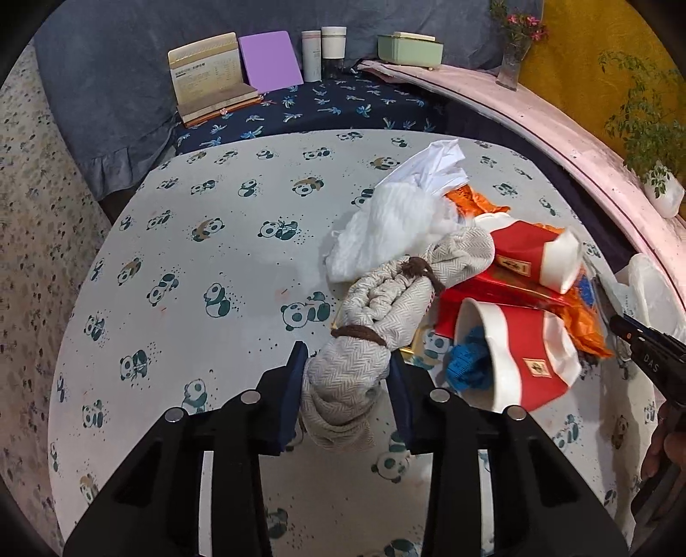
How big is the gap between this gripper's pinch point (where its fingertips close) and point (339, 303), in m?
0.063

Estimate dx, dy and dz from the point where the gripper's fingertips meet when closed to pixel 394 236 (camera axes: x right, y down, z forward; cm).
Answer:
(3.1, -6.0, 2.5)

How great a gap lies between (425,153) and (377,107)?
17.16 inches

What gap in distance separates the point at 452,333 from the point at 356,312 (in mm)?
103

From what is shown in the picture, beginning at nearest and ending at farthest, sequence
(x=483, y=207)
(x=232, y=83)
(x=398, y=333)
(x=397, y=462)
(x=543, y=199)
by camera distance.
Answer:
1. (x=398, y=333)
2. (x=397, y=462)
3. (x=483, y=207)
4. (x=543, y=199)
5. (x=232, y=83)

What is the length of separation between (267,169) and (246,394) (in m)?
0.293

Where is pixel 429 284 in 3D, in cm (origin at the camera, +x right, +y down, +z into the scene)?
(4.0, 0.3, 11.8)

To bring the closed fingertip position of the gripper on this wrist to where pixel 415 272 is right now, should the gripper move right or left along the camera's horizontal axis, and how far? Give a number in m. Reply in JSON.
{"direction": "right", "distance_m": 0.033}

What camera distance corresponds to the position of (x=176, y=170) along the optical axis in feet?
1.087

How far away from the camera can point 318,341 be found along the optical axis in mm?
175

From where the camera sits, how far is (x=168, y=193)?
291 mm

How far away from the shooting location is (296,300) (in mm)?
193

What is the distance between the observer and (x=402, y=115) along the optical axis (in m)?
0.594

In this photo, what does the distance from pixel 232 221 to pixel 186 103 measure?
1.947 ft

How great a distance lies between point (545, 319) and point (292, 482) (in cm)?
20.2

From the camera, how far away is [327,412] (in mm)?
95

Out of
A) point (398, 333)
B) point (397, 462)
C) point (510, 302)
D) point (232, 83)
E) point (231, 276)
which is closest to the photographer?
point (398, 333)

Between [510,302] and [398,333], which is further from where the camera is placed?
[510,302]

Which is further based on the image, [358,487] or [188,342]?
[188,342]

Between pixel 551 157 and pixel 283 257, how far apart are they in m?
0.533

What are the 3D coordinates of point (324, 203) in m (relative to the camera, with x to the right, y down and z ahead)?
(-0.020, -0.075, 0.259)

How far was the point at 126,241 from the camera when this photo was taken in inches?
9.49

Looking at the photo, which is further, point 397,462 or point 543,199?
point 543,199

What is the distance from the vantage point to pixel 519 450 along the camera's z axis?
46 mm

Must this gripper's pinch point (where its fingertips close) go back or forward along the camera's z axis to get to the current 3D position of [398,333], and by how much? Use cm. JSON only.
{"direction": "back", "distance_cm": 2.5}

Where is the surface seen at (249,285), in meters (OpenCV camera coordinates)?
(-0.075, 0.006, 0.201)

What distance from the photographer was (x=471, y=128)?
24.60 inches
